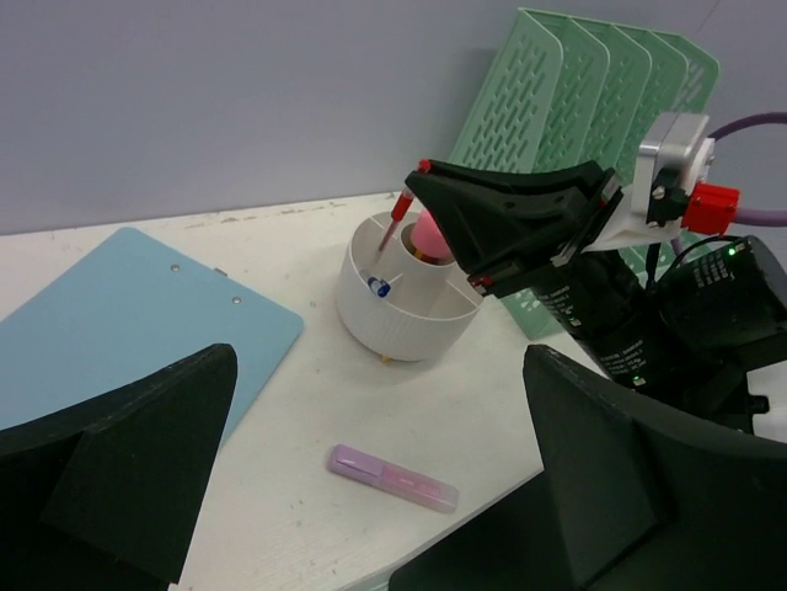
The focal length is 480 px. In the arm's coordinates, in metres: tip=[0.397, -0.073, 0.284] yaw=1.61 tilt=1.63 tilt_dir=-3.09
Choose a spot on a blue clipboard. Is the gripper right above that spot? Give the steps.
Blue clipboard: pixel (123, 326)
Spot straight below the gripper: (280, 579)
Gap right in the image ~ -0.174 m
Gap up in the image ~ 0.191 m
Image right, in the arm's axes = (cos(yaw), sin(yaw)) = (cos(1.61), sin(1.61)) = (-0.039, 0.999)
Image up, in the arm's axes = (-sin(yaw), cos(yaw)) = (-0.999, -0.039)
Move = gap right * image right + gap up * image up = -0.174 * (-0.039, 0.999) + 0.191 * (-0.999, -0.039) = (-0.184, -0.181) m
Goal = tip + move = (0.397, -0.073) + (-0.184, -0.181) = (0.213, -0.254) m
Distance to move = sqrt((-0.184)**2 + (-0.181)**2) = 0.258 m
Lined up (within 0.02 m)? 0.258 >= 0.02, so no
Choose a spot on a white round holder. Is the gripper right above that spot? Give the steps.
White round holder: pixel (406, 314)
Spot straight below the gripper: (280, 579)
Gap right in the image ~ 0.071 m
Gap up in the image ~ 0.194 m
Image right, in the arm's axes = (cos(yaw), sin(yaw)) = (cos(1.61), sin(1.61)) = (-0.039, 0.999)
Image up, in the arm's axes = (-sin(yaw), cos(yaw)) = (-0.999, -0.039)
Move = gap right * image right + gap up * image up = 0.071 * (-0.039, 0.999) + 0.194 * (-0.999, -0.039) = (-0.197, 0.063) m
Goal = tip + move = (0.397, -0.073) + (-0.197, 0.063) = (0.200, -0.010) m
Distance to move = sqrt((-0.197)**2 + 0.063**2) = 0.207 m
Lined up (within 0.02 m)? 0.207 >= 0.02, so no
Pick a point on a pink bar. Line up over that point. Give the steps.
Pink bar: pixel (394, 478)
Spot straight below the gripper: (280, 579)
Gap right in the image ~ 0.084 m
Gap up in the image ~ 0.083 m
Image right, in the arm's axes = (cos(yaw), sin(yaw)) = (cos(1.61), sin(1.61)) = (-0.039, 0.999)
Image up, in the arm's axes = (-sin(yaw), cos(yaw)) = (-0.999, -0.039)
Move = gap right * image right + gap up * image up = 0.084 * (-0.039, 0.999) + 0.083 * (-0.999, -0.039) = (-0.086, 0.081) m
Goal = tip + move = (0.397, -0.073) + (-0.086, 0.081) = (0.311, 0.008) m
Distance to move = sqrt((-0.086)**2 + 0.081**2) = 0.118 m
Already lined up (within 0.02 m)? 0.118 >= 0.02, so no
